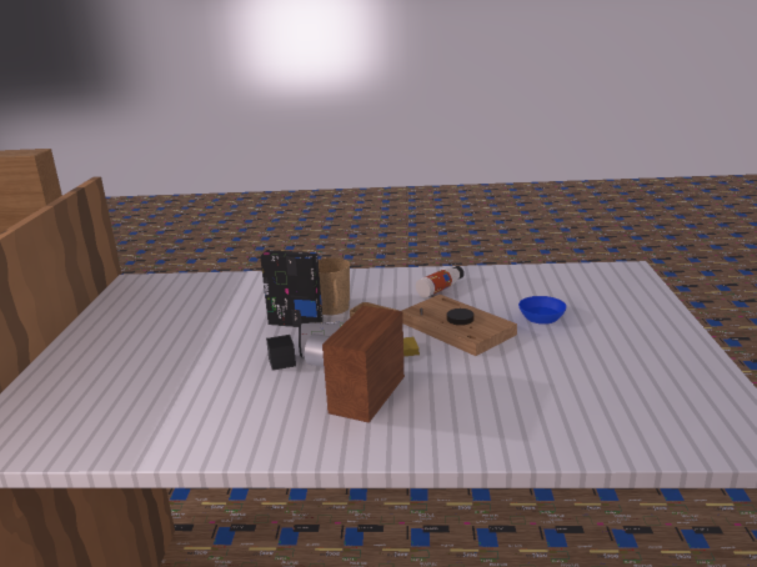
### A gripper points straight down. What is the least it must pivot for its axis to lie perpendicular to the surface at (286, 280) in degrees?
90°

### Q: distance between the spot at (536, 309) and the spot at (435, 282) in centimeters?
22.5 cm

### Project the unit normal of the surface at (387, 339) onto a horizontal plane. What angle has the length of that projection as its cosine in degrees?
1°

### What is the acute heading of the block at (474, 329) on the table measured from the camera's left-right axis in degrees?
48°

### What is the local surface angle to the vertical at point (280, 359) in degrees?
0°

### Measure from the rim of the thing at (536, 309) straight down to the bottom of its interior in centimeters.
2.0 cm

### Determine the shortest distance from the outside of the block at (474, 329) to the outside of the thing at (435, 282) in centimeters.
3.2 cm

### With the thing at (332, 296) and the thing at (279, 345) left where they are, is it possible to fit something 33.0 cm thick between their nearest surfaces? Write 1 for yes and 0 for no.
0

